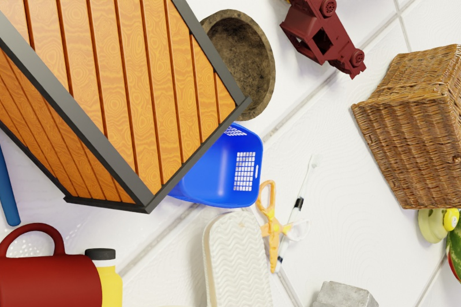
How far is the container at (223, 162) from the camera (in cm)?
59.7
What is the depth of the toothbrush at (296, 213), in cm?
74.9
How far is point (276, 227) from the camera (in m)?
0.71
